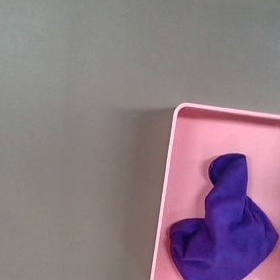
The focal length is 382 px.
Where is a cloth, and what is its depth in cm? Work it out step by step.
Pixel: (224, 244)
Opposite edges: (169, 245), (259, 207)
Size in the image = √((259 − 169)² + (245 − 207)²) = 98 px
Real size ≈ 15.1 cm
Depth = focal length × real size / size in the image = 382 × 15.1 / 98 = 58.9 cm
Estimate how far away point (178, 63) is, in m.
0.537
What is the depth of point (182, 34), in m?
0.527
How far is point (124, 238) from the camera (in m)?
0.615
